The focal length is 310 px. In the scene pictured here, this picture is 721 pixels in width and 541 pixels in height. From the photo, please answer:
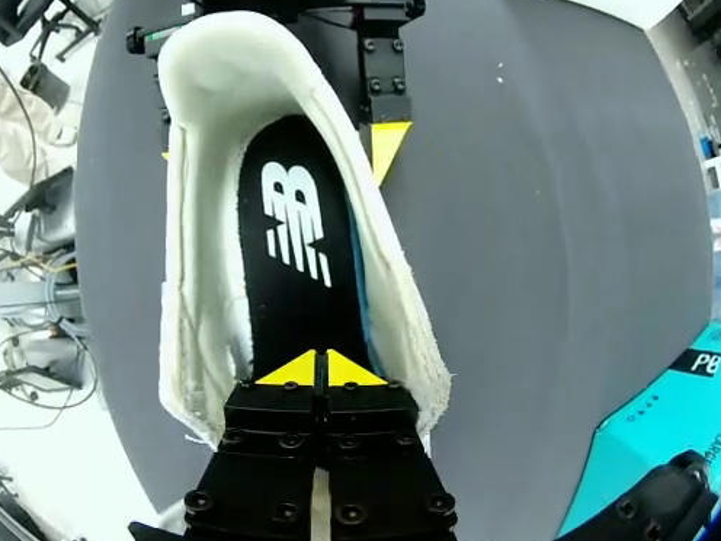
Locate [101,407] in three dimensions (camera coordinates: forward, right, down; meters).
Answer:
(0.582, -0.717, 0.425)

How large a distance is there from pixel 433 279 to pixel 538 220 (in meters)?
0.085

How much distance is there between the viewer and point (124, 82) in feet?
0.545

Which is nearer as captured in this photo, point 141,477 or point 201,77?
point 201,77

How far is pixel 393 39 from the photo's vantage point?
0.116 m

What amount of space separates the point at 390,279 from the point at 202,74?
0.087 m

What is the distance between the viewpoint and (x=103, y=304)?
0.565 feet

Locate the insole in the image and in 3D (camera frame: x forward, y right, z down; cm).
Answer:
(294,250), at (13.1, -2.9, -0.8)

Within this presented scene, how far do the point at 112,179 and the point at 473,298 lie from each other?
268 millimetres

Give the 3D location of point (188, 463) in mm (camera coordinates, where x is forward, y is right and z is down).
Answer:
(178, -126, 155)

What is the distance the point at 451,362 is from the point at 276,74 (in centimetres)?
17.5

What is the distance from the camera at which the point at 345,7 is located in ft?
0.326

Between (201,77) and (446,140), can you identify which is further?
(446,140)

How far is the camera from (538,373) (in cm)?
18.2

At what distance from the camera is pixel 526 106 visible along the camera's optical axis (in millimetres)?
177

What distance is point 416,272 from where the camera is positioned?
17.7cm

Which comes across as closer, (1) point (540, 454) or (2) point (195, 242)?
(2) point (195, 242)

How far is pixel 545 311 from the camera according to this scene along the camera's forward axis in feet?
0.594
